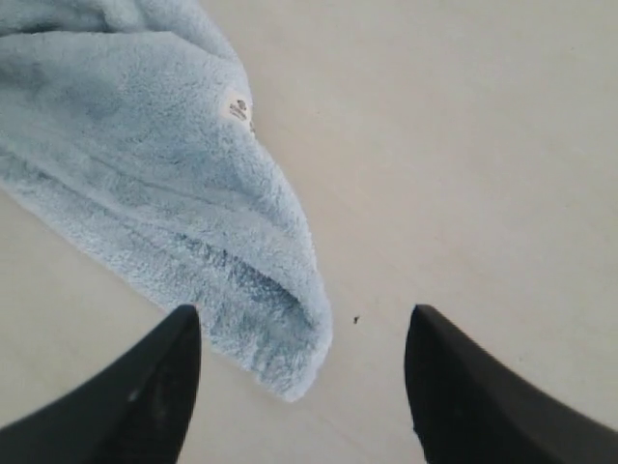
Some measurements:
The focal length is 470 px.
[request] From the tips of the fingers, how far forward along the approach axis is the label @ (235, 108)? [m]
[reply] ~0.096 m.
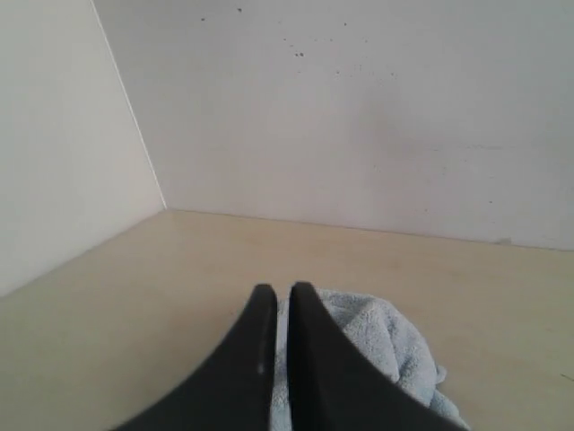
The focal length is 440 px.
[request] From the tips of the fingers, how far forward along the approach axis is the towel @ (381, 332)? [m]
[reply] ~0.231 m.
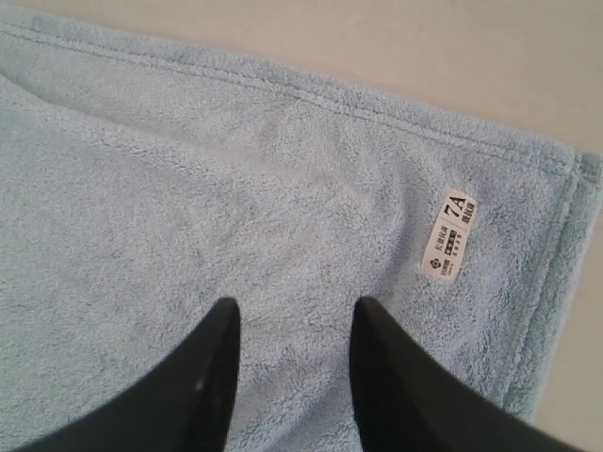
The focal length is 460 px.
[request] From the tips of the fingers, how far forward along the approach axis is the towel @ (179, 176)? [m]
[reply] ~0.184 m.
